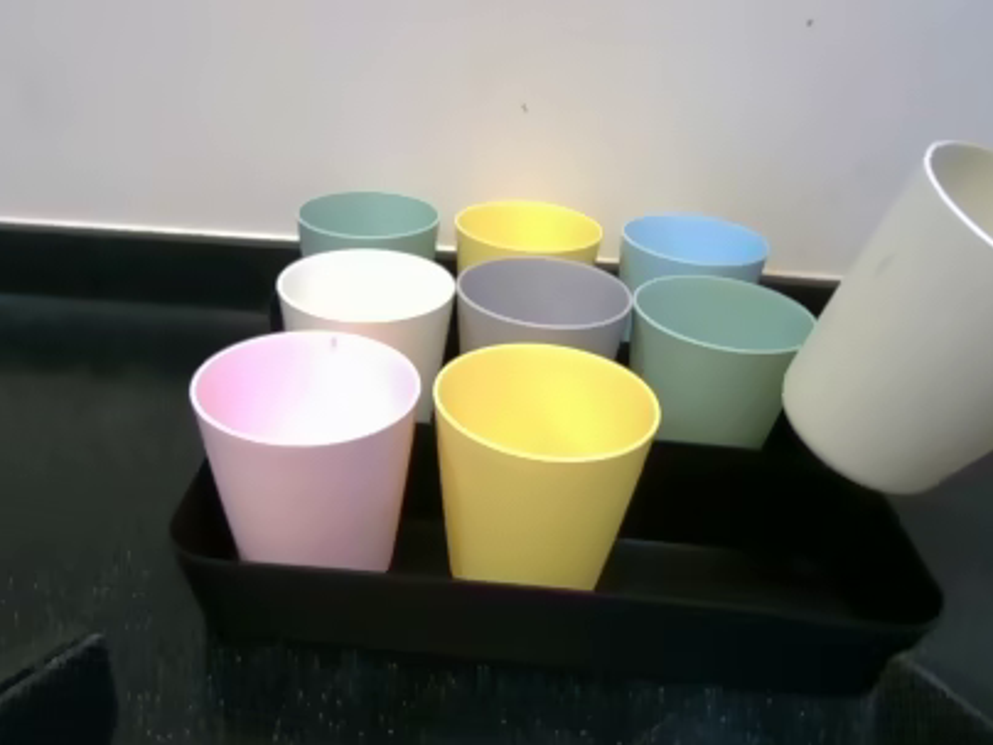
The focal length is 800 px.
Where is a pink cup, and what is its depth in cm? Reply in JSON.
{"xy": [301, 394], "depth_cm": 29.2}
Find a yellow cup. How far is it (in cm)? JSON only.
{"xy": [546, 409], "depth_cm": 30.1}
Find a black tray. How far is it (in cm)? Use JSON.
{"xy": [758, 628], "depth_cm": 26.1}
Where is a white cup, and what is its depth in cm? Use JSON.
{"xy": [967, 335], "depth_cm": 20.4}
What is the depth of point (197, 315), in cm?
51.0
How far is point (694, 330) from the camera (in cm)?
37.2
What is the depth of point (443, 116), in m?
0.456
